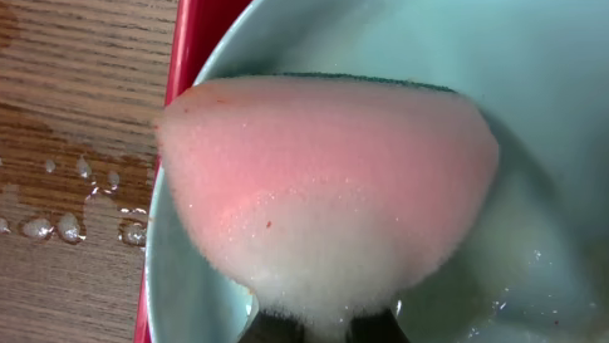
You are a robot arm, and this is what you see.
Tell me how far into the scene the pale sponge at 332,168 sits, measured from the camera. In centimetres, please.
Approx. 7.4 cm
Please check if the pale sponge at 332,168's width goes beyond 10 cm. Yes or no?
No
